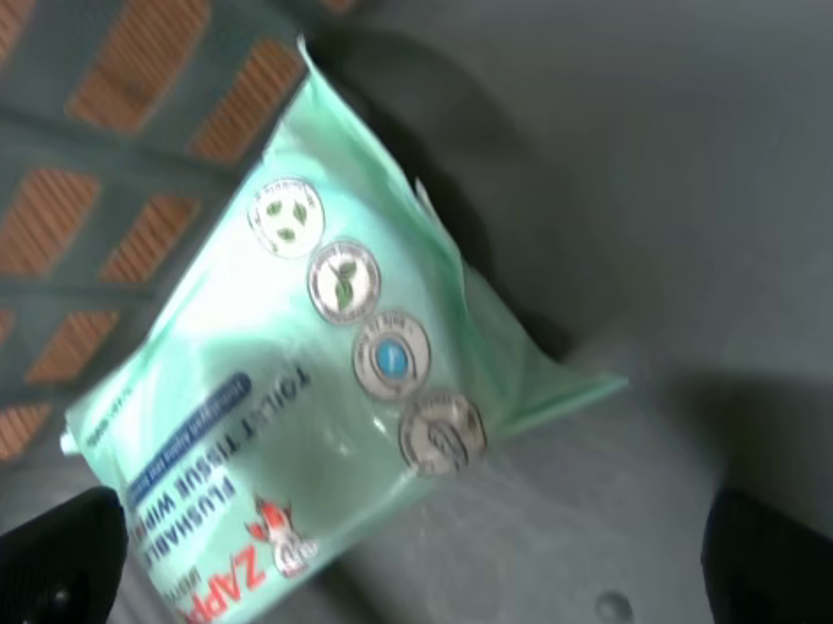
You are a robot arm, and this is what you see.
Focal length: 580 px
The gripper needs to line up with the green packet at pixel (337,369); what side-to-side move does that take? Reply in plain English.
The left/right displacement of the green packet at pixel (337,369) relative to the tool tip is 0.4 in left.
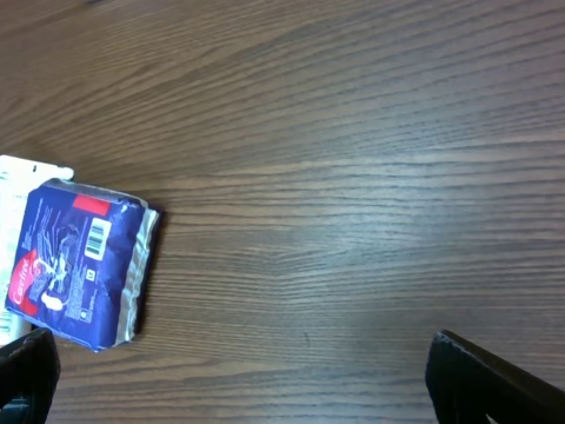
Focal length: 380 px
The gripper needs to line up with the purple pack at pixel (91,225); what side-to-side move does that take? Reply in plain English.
The left/right displacement of the purple pack at pixel (91,225) relative to the tool tip is 5.0 in left.
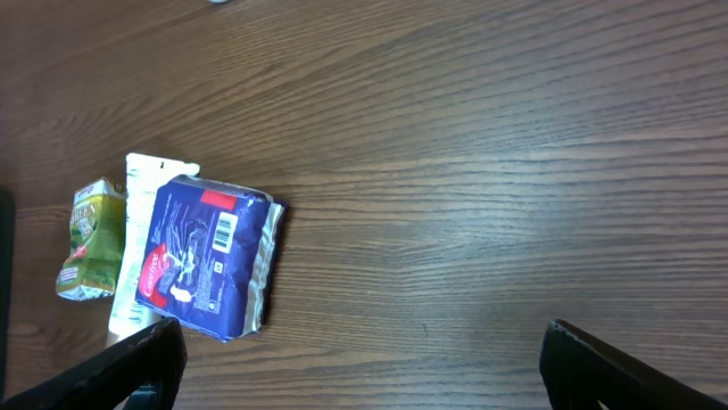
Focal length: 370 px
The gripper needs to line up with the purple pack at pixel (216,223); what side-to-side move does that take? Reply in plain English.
The left/right displacement of the purple pack at pixel (216,223) relative to the tool tip is 5.0 in left.
